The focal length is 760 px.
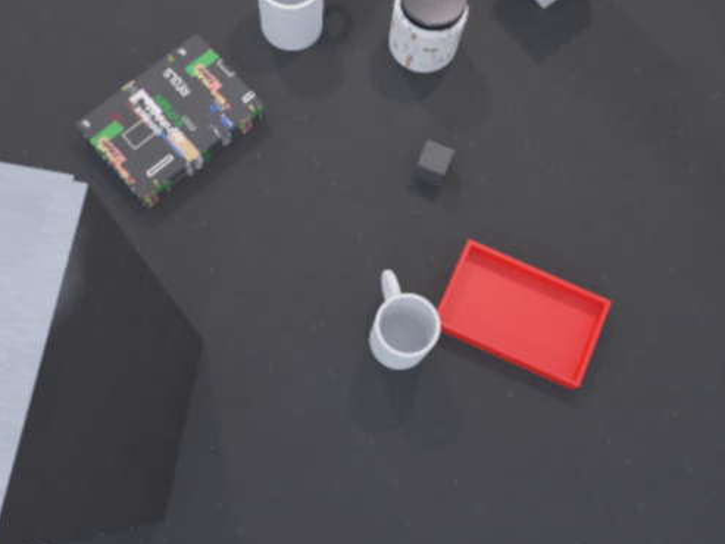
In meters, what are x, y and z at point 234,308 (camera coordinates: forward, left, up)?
(0.851, 0.144, -0.041)

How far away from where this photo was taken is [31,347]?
38.4cm

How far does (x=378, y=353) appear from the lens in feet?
2.69

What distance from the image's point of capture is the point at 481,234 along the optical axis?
0.89 metres

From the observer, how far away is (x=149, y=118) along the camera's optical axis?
0.88 meters

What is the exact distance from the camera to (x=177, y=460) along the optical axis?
799 millimetres

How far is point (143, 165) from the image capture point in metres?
0.86

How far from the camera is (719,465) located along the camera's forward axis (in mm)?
836

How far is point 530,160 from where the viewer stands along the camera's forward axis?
0.92 m

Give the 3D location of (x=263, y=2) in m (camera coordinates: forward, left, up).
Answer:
(0.877, 0.112, 0.304)

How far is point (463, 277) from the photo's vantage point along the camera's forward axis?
0.88 meters

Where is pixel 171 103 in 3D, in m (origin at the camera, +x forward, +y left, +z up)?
(0.883, 0.220, 0.193)
